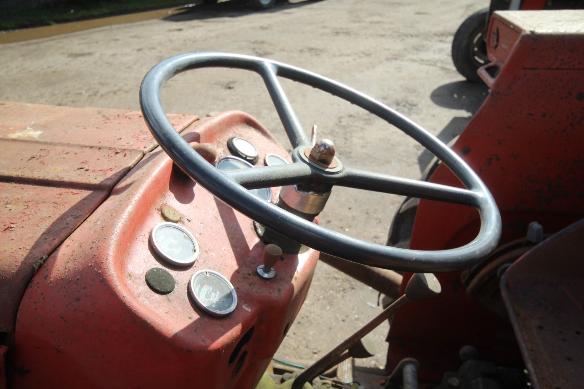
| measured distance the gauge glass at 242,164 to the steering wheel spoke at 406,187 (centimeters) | 24.6 |
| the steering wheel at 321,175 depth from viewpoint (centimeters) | 78.5 |
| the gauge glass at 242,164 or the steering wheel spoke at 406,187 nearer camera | steering wheel spoke |
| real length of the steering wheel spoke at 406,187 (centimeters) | 16.2 |
